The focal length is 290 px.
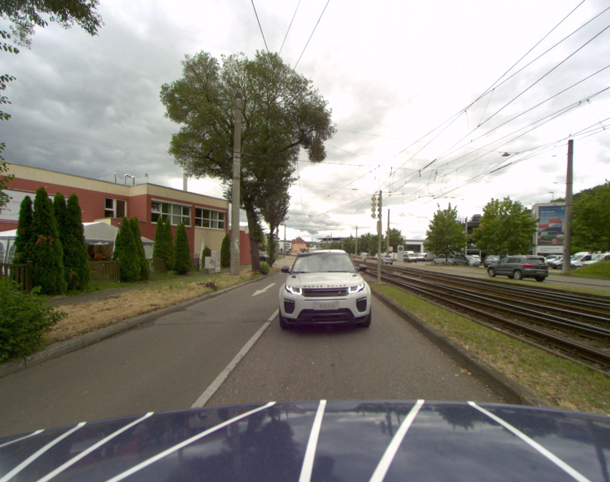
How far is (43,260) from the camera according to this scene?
9.70m

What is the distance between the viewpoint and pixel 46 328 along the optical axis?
483 cm

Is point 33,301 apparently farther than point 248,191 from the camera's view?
No

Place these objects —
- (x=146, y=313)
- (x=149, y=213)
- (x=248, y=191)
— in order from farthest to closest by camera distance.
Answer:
(x=149, y=213), (x=248, y=191), (x=146, y=313)

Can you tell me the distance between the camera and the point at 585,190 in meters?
22.7

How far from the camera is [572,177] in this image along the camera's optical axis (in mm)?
22554

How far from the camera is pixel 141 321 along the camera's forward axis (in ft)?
23.5

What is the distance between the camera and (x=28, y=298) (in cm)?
469

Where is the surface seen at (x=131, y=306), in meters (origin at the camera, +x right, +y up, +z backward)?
(-4.91, -1.90, -8.49)

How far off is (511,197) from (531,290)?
2402 cm

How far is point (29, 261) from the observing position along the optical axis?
31.6 feet

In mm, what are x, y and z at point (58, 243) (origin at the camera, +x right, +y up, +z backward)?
(-8499, -128, -10653)

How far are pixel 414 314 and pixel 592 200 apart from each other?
1001 inches

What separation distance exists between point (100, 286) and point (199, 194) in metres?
17.3

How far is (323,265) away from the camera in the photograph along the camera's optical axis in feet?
23.0

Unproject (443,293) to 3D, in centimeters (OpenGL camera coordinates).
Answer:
(613, -233, -1222)

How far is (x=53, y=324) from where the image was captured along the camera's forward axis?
16.2 ft

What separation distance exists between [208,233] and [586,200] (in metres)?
32.4

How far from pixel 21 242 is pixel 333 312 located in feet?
34.6

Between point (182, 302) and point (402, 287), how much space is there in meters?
9.70

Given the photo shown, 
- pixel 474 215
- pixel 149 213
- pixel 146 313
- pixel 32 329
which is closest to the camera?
pixel 32 329

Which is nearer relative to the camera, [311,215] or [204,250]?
[204,250]

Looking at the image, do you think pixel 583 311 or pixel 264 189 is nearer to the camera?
pixel 583 311
